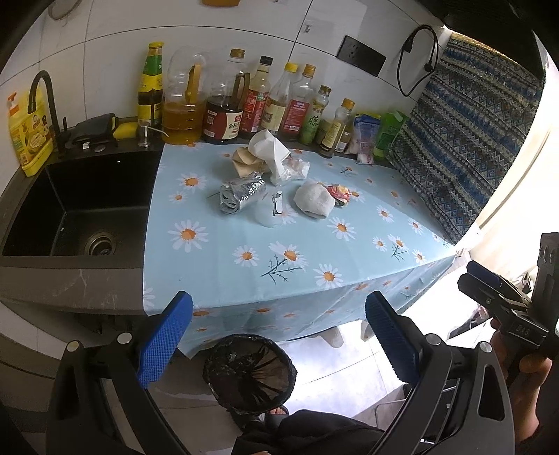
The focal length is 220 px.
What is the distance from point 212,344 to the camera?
540 mm

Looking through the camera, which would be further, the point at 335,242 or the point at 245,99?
the point at 245,99

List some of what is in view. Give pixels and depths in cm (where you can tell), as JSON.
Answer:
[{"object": "black sink", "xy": [80, 207]}, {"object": "faucet", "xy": [52, 103]}, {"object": "white bag", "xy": [314, 201], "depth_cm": 42.1}, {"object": "clear plastic cup", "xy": [271, 212]}, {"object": "silver foil wrapper", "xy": [241, 194], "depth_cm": 34.6}, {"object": "patterned cloth", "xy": [472, 140]}]

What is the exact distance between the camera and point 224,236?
35.2 centimetres

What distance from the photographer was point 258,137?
38.4cm

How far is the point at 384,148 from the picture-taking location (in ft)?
2.480

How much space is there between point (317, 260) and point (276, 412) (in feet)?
3.154

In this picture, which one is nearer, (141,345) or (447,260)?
(141,345)

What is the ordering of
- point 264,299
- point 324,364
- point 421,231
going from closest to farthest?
1. point 264,299
2. point 421,231
3. point 324,364

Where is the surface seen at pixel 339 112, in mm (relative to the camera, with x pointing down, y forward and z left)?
(-351, 538, -169)

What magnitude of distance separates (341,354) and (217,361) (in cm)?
88.3

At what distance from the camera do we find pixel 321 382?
38.93 inches

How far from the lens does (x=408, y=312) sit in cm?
141.4

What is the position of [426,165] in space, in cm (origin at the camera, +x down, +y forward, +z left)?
(-25.8, 65.3, -55.0)

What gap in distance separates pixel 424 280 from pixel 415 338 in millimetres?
763

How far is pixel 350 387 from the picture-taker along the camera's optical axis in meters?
0.999

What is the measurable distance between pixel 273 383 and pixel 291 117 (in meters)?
0.802

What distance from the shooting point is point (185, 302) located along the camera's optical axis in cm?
10.0
